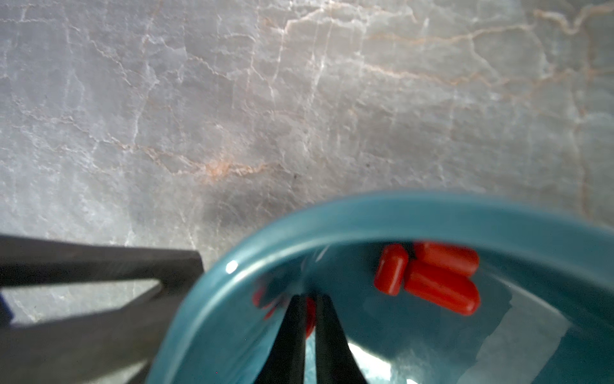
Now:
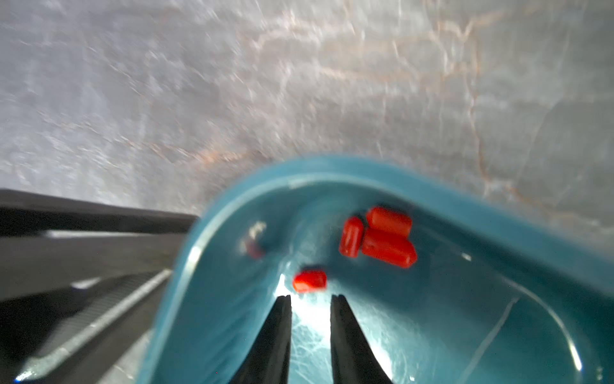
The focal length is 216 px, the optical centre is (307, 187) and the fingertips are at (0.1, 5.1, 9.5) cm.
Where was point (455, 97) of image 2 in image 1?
[553, 111]
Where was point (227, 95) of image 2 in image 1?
[241, 94]
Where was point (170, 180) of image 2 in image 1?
[169, 192]
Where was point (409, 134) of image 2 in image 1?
[483, 157]
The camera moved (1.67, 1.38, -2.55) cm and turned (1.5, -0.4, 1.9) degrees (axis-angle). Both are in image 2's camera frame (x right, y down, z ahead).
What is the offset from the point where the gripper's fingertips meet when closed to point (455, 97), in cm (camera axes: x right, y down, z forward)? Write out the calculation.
Match in image 1: (553, 111)
Lens distortion: small
With the camera's turn undone = (553, 111) rotated by (-1.5, 0.4, -1.9) degrees = (552, 109)
Parallax in x = 552 - 455 = 97 px
Pixels from centre = 552 - 307 = 245 px
Depth = (focal length * move right - pixels from centre * move ahead) / parallax = (216 * 1.67 - 245 * (-2.55)) / 97 = (360.72 - (-624.75)) / 97 = 985.47 / 97 = 10.2 cm
Right of the camera ≈ 7.0 cm
Down from the camera ≈ -4.0 cm
From the fingertips = (right, down, depth) - fingertips = (7.0, -4.0, 10.2) - (0.1, 5.1, 9.5) = (6.9, -9.1, 0.7) cm
Between the fingers? no
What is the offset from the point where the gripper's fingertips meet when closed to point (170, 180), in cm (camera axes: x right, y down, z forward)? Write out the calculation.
Match in image 1: (169, 192)
Lens distortion: small
With the camera's turn undone = (169, 192) rotated by (-1.5, 0.4, -1.9) degrees = (171, 202)
Parallax in y = 202 - 180 = 22 px
Pixels from centre = 202 - 187 = 15 px
Depth = (focal length * move down - pixels from centre * move ahead) / parallax = (216 * 1.38 - 15 * (-2.55)) / 22 = (298.08 - (-38.25)) / 22 = 336.33 / 22 = 15.3 cm
Right of the camera = (x - centre x) * depth / focal length = (170 - 307) * 15.3 / 216 = -9.7 cm
Down from the camera = (y - centre y) * depth / focal length = (180 - 187) * 15.3 / 216 = -0.5 cm
From the fingertips = (right, down, depth) - fingertips = (-9.7, -0.5, 15.3) - (0.1, 5.1, 9.5) = (-9.8, -5.6, 5.8) cm
Between the fingers? no
